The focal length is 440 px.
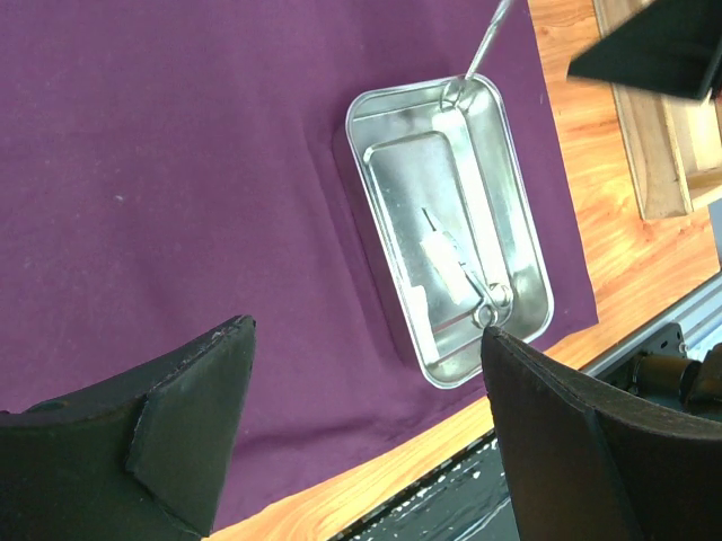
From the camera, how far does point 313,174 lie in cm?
34.9

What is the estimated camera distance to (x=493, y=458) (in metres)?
0.440

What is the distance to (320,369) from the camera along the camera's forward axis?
350 mm

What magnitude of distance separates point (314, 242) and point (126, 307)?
0.457 ft

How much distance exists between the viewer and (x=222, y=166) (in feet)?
1.038

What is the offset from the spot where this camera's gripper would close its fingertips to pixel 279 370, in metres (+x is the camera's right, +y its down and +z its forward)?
(-0.067, 0.054, 0.185)

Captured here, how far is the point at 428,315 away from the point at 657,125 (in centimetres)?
36.9

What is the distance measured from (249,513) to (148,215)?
222 mm

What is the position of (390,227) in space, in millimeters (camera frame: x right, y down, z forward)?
(20, -41, 381)

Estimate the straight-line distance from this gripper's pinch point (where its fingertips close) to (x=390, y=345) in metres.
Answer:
0.237

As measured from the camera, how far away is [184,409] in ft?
0.311

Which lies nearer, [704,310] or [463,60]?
[463,60]

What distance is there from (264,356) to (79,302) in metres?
0.126

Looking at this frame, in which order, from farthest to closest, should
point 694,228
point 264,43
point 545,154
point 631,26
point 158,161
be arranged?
point 694,228 > point 545,154 > point 264,43 > point 158,161 > point 631,26

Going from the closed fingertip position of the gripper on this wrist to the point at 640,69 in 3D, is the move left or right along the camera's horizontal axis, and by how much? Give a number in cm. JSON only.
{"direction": "right", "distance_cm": 16.0}

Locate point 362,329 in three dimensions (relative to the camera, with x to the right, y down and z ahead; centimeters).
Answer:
(-0.4, 4.6, 36.9)

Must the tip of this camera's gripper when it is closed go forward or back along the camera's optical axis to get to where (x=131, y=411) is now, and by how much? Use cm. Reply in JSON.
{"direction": "back", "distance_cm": 7.6}

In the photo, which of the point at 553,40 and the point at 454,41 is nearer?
the point at 454,41

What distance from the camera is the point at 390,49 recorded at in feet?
1.256

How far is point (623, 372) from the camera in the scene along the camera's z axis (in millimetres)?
527

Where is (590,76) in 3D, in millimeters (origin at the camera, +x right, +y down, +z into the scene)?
(139, -124, 272)

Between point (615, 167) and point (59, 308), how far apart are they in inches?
22.74

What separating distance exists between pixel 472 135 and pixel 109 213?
31.4 cm

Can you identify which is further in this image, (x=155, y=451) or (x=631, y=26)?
(x=631, y=26)

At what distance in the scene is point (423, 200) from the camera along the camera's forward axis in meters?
0.397

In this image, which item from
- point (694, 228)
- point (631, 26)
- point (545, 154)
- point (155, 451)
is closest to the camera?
point (155, 451)

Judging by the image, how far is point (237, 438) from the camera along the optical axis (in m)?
0.317
